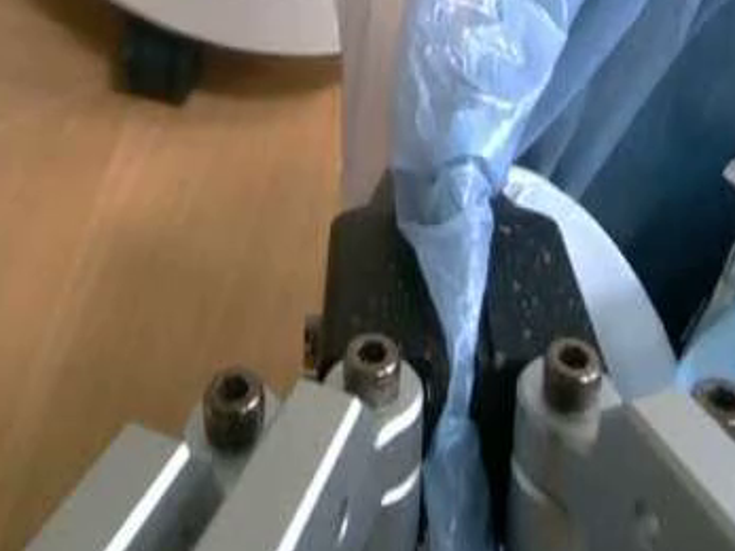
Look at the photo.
Please report the distance between the lens and the spot at pixel [354, 407]. Answer in meters. Use a full sentence. Relative to the camera, the spot at pixel [354, 407] sits at a depth of 0.084 m.
If you measured straight from the spot at pixel [443, 304] to the spot at pixel [18, 484] with a ruler, what would you get in meters? Use a full sentence. The distance separating the spot at pixel [443, 304] and the spot at pixel [18, 484] is roughly 0.333 m.
Measure how much further back the spot at pixel [18, 484] is relative to the spot at pixel [443, 405]. Answer in meters. Use a full sentence. The spot at pixel [18, 484] is more remote from the camera than the spot at pixel [443, 405] by 0.263 m.
How far off is the spot at pixel [443, 405] from the spot at pixel [354, 407] in meters? Use a full sentence. The 3D distance between the spot at pixel [354, 407] and the spot at pixel [443, 405] comes to 0.022 m.
What's the spatial distance between the spot at pixel [564, 410] and the spot at pixel [721, 45] in meters? Use a full sentence. The distance separating the spot at pixel [564, 410] and the spot at pixel [721, 45] is roughly 0.145 m.
For this image, determine the depth of the spot at pixel [564, 410]. Answer in meters. Use a full sentence. The spot at pixel [564, 410] lies at roughly 0.092 m from the camera.
Which object, the spot at pixel [443, 304] or the spot at pixel [225, 331], has more distance to the camera? Use a full sentence. Of the spot at pixel [443, 304] and the spot at pixel [225, 331], the camera is farther from the spot at pixel [225, 331].
How far back from the lens is the spot at pixel [721, 45] in meters? Use a full sentence. From where the picture was taken, the spot at pixel [721, 45] is about 0.196 m away.
